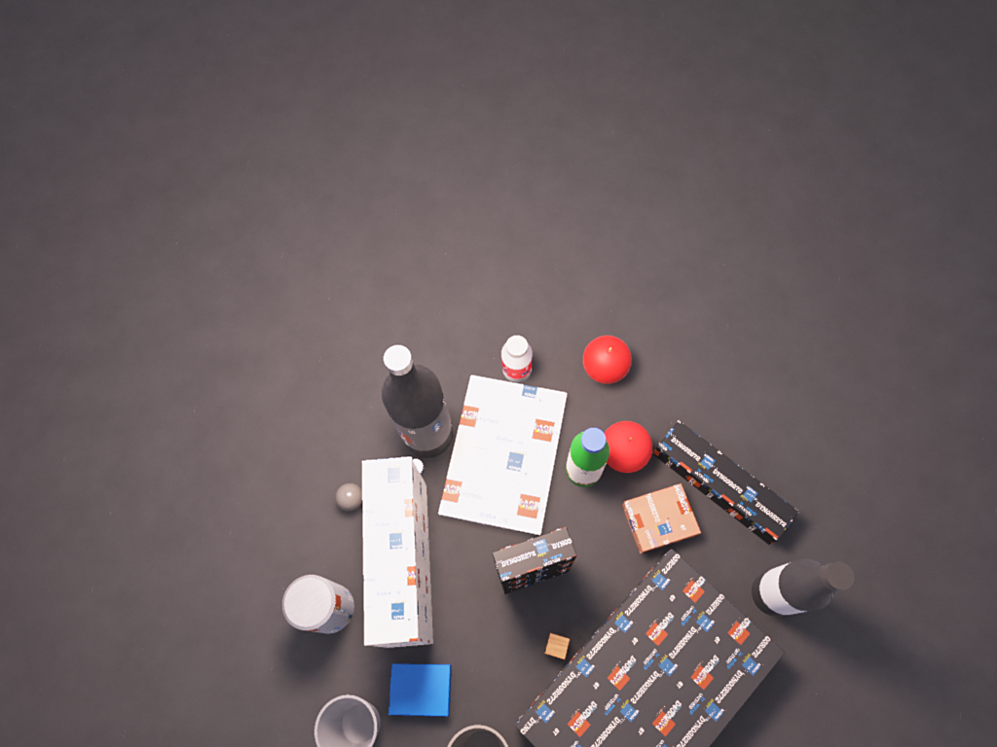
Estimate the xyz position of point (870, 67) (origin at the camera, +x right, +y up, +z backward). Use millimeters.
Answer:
(669, 550, -1349)

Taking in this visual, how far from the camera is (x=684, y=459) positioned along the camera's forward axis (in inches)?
41.72

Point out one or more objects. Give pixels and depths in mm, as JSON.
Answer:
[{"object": "bottle", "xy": [799, 586], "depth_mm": 878}]

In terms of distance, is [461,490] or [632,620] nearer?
[632,620]

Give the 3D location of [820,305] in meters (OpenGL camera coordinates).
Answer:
(0.507, 0.107, -1.184)

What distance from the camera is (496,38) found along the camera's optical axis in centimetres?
139.8

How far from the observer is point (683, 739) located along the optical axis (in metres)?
0.917

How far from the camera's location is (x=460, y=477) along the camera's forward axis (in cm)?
108.9

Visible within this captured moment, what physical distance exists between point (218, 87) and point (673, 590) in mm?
1166

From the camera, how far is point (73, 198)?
4.252 feet

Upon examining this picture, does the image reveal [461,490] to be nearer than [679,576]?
No

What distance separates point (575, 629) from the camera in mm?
1021

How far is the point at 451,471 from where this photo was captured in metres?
1.092

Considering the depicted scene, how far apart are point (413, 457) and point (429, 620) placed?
23.6 cm

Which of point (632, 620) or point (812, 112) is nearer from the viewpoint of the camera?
point (632, 620)

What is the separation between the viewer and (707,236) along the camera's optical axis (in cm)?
123.4

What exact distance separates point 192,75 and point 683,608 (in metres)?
1.245

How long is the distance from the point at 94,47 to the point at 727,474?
4.500ft
